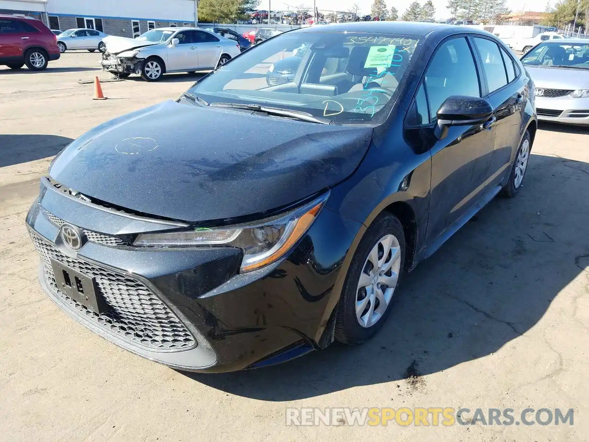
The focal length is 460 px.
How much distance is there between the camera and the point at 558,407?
7.50 feet

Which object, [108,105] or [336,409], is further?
[108,105]

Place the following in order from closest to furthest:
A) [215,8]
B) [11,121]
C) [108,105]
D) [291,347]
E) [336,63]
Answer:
[291,347] → [336,63] → [11,121] → [108,105] → [215,8]

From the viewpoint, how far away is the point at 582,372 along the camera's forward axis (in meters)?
2.52

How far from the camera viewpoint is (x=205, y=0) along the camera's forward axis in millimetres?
55375

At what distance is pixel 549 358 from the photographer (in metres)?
2.62

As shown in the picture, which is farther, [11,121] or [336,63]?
[11,121]

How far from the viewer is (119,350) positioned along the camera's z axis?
2.60 meters

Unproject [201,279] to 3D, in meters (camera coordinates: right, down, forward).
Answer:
(-0.38, 0.24, 1.88)

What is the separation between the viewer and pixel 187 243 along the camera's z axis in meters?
1.92

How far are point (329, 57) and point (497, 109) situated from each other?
149cm

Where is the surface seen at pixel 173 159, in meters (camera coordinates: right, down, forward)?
(-0.59, -0.30, 2.25)

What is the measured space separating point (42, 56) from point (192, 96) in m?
16.9

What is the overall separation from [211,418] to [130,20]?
46732mm

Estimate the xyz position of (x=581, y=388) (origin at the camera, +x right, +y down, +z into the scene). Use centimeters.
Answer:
(149, 87, 240)

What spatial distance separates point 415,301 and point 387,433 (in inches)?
45.5

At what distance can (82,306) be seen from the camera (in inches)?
88.4

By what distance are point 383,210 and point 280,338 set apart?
859 mm

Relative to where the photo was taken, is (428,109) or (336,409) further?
(428,109)

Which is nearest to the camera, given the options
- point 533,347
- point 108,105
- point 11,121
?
point 533,347

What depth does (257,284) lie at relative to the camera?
6.24ft

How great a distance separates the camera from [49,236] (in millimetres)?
2176

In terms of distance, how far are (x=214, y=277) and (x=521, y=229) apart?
3417mm
